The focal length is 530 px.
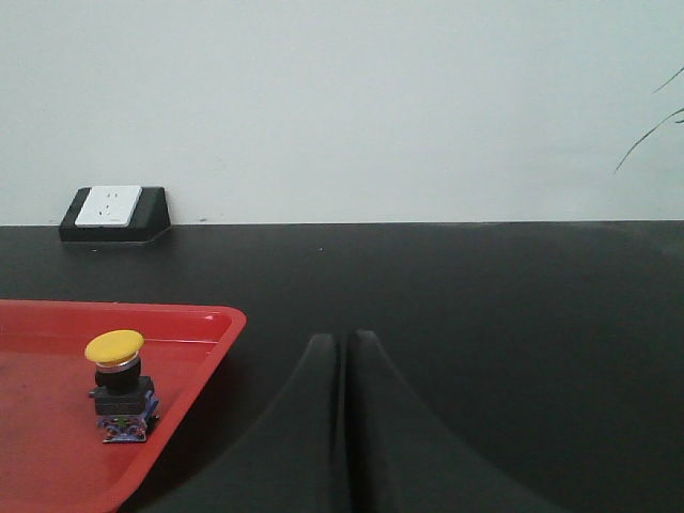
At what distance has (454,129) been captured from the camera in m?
0.83

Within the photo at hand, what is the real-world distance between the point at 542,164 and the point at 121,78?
0.68 meters

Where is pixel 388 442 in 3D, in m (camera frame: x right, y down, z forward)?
(0.007, 0.029, 0.075)

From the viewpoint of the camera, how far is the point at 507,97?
2.662 feet

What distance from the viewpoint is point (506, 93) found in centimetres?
81.0

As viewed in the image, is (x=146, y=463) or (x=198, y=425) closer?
(x=146, y=463)

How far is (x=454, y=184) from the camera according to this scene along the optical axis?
861 mm

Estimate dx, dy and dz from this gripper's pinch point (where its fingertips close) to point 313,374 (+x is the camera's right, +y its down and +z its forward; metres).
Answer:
(-0.005, -0.006, -0.025)

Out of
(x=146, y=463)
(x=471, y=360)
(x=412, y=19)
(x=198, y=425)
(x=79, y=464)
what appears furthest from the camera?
(x=412, y=19)

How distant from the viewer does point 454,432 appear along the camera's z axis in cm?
39.3

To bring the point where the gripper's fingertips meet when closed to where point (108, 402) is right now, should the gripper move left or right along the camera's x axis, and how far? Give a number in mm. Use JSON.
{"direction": "left", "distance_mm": 165}

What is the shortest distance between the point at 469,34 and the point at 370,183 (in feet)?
0.88

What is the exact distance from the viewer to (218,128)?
0.86 m

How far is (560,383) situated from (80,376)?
0.42 meters

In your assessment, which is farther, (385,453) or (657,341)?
(657,341)

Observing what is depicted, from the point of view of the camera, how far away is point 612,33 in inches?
30.38

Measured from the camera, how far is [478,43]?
789mm

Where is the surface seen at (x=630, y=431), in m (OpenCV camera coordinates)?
(0.211, 0.139, 0.388)

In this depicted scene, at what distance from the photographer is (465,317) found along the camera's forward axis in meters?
0.56

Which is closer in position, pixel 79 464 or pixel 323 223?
pixel 79 464

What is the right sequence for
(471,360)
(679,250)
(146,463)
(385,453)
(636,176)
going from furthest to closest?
(636,176) > (679,250) > (471,360) > (146,463) > (385,453)

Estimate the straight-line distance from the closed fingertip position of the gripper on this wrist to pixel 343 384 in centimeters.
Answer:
2.9

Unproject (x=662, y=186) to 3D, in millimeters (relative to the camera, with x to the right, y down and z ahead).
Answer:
(506, -85, 839)

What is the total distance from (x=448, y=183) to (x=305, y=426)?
0.81 meters

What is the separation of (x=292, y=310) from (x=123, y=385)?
9.31 inches

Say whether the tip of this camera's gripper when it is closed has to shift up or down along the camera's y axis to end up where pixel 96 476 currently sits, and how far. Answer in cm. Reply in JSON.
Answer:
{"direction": "down", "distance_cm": 12.9}

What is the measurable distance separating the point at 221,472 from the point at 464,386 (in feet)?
1.34
